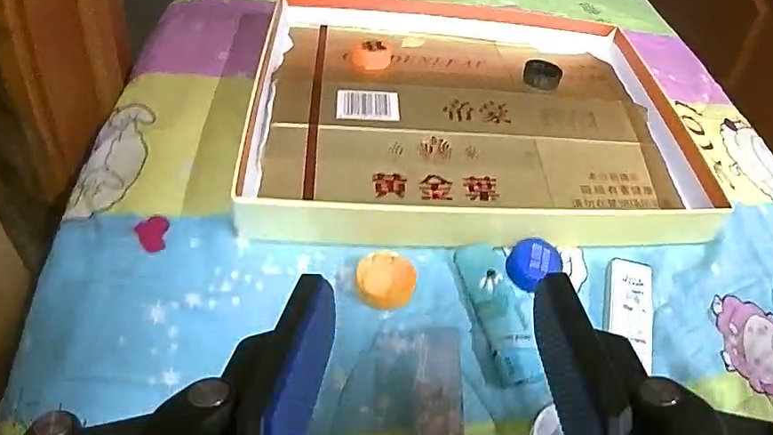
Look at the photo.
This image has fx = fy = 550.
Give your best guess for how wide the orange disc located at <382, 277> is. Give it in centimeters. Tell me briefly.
I'd put it at 3.1cm.

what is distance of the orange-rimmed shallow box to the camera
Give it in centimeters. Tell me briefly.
It's about 36.2cm away.

